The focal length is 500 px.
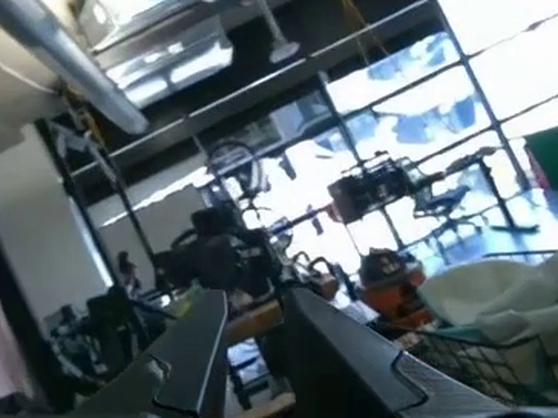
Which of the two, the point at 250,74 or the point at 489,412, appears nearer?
the point at 489,412

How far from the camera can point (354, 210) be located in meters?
4.764

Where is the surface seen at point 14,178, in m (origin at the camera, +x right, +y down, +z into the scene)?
(-2.338, -0.276, 4.188)

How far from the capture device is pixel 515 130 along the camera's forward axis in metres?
4.717

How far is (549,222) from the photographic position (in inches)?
166.15

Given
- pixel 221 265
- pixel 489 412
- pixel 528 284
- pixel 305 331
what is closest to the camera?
pixel 489 412

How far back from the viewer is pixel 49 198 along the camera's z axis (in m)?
4.182

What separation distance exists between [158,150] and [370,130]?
2.081 metres

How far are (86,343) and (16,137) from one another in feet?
9.612

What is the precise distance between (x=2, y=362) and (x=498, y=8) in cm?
521.7

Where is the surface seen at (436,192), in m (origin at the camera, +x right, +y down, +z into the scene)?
(1.414, -0.148, 4.755)

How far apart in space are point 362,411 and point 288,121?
16.522ft

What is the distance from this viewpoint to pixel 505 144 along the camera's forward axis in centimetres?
475.6

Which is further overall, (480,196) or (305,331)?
(480,196)

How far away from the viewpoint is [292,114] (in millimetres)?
5031

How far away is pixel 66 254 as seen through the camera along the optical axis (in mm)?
4081

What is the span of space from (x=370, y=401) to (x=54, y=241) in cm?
448.3

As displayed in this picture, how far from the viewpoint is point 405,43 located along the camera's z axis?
16.104 feet

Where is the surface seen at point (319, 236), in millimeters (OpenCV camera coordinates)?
(366, 262, 4768)

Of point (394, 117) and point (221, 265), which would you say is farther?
point (394, 117)

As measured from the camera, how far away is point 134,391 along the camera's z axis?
0.198 feet

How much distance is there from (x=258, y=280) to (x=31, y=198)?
406.3 centimetres

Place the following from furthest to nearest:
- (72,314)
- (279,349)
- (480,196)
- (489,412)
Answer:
(480,196) > (72,314) > (279,349) > (489,412)
